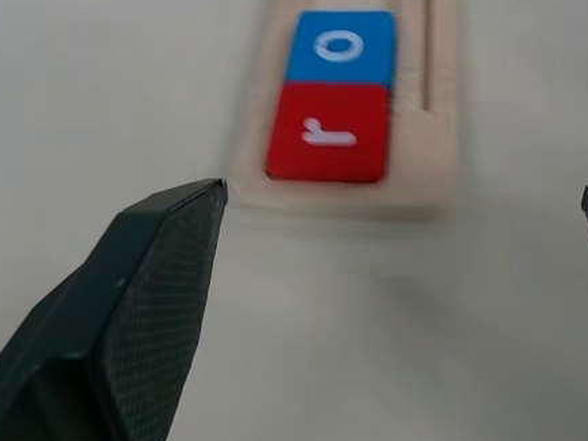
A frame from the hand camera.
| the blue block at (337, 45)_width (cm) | 3.3 |
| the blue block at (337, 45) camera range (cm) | 16.7 |
